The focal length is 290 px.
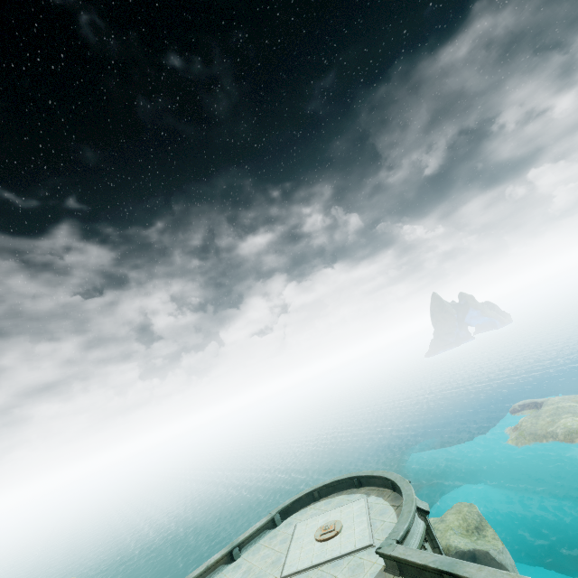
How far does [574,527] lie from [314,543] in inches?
1108

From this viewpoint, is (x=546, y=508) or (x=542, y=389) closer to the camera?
(x=546, y=508)

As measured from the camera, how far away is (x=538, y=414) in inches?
1709

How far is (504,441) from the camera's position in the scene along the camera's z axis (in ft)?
141

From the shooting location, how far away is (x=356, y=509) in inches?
785

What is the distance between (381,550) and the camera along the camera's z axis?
45.4 ft

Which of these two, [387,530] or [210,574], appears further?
[210,574]

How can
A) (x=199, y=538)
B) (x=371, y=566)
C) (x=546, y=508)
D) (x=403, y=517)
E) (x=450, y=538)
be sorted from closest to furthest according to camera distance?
(x=371, y=566) < (x=403, y=517) < (x=450, y=538) < (x=546, y=508) < (x=199, y=538)

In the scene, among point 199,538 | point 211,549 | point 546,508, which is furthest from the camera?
point 199,538

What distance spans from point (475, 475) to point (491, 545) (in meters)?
23.6

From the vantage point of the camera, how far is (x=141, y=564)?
239 feet

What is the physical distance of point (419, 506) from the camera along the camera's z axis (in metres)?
16.6

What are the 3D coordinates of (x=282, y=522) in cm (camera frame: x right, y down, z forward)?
(-54, 1848, 2288)

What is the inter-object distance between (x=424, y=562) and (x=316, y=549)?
7891 millimetres

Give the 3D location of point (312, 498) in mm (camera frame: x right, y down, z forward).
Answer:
(1929, 17509, 24203)

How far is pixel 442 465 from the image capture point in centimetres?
4856

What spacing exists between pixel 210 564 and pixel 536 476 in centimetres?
3958

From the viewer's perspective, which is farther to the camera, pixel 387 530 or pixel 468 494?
pixel 468 494

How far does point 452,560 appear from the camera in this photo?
11.6 metres

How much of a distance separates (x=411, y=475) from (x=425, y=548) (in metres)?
45.2

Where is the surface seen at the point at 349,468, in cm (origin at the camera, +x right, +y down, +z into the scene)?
(1525, 4486, 7231)

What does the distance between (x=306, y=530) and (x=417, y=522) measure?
26.7 feet

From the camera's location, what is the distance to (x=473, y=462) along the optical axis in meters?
43.5
